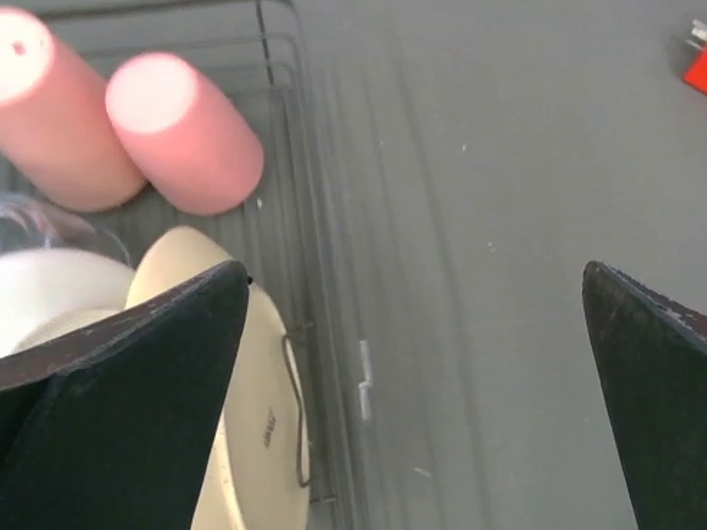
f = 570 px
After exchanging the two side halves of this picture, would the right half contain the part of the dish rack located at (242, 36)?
yes

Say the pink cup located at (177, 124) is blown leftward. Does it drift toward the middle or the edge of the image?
the edge

